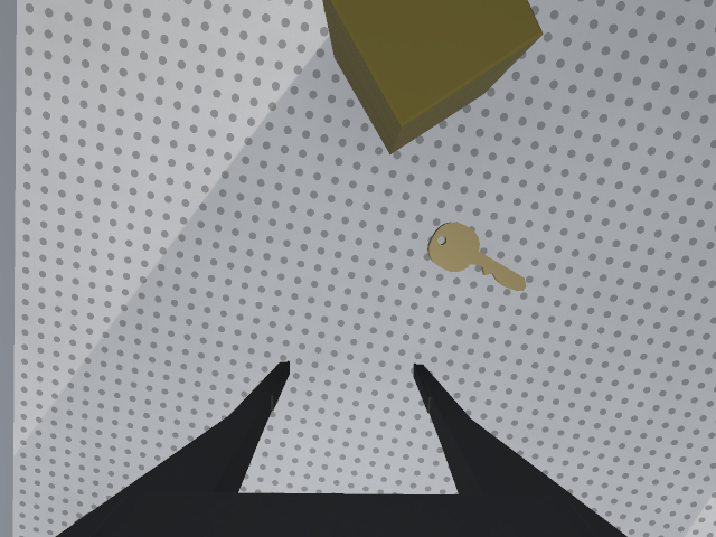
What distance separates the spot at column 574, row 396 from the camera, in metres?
0.151

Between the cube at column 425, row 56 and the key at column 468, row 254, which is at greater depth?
key

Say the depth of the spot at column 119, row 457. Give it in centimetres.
16.4

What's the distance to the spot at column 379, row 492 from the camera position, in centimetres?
16.4

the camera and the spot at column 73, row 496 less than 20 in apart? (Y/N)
Y

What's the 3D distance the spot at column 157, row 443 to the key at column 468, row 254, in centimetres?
18.8

